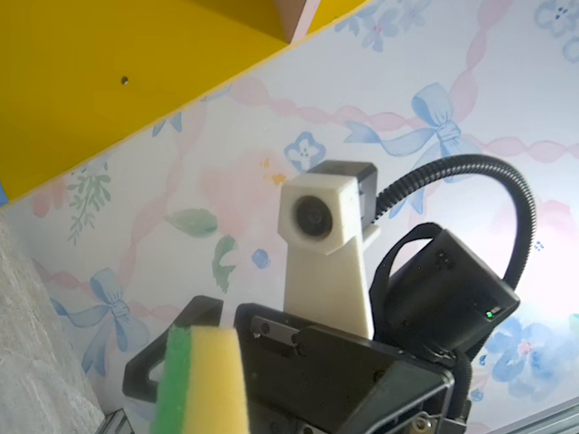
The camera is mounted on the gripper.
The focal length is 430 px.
What distance separates the spot at pixel (72,14) from the camera?
Options: 5 in | 21 in | 8 in | 13 in
13 in
What distance separates the spot at pixel (572,351) from the camera?
Options: 31 in | 15 in | 44 in | 22 in
31 in
What distance separates the spot at pixel (174,92) from the camera?
Options: 13 in | 6 in | 29 in
13 in
What distance separates the spot at pixel (432,419) from the camera?
Options: 31 in | 19 in | 8 in | 12 in
8 in
What distance separates the spot at pixel (287,38) from the camera?
Options: 27 in | 98 in | 51 in | 14 in
14 in
